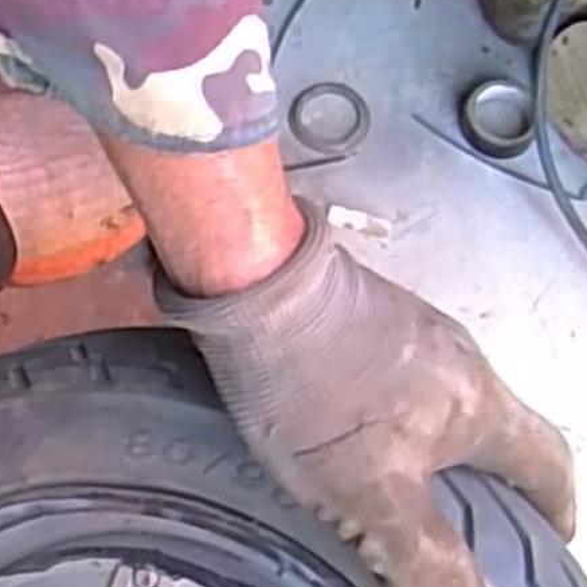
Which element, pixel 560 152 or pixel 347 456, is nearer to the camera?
pixel 347 456

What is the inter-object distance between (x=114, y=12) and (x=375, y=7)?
42.2 centimetres

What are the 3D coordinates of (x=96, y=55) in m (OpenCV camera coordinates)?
(-0.054, -0.065, 0.271)

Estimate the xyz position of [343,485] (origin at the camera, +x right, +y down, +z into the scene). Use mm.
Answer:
(14, 55, 294)

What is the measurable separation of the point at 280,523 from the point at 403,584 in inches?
2.16

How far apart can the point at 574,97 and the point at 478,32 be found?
0.253 feet

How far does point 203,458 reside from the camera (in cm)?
33.9

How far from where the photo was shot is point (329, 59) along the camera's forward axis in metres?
0.640

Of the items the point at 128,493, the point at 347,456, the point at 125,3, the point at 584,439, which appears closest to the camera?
the point at 125,3

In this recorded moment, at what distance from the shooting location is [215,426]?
33.7 cm

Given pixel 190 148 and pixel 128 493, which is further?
pixel 128 493

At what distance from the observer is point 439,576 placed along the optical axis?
0.973 feet

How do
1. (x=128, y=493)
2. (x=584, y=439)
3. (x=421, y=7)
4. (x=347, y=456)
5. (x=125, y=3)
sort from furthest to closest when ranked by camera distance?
(x=421, y=7) > (x=584, y=439) > (x=128, y=493) > (x=347, y=456) > (x=125, y=3)

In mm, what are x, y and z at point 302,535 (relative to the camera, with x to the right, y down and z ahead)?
(3, 79, 336)

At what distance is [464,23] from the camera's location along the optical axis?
0.646 metres

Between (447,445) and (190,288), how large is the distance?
92 mm

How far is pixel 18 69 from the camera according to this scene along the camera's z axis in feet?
0.990

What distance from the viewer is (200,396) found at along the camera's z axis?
0.339m

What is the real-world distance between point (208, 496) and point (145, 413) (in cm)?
3.5

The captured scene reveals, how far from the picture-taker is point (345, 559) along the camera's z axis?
33.4cm

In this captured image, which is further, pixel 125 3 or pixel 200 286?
pixel 200 286

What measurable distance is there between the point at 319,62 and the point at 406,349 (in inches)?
14.31

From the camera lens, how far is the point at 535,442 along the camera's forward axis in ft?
1.120
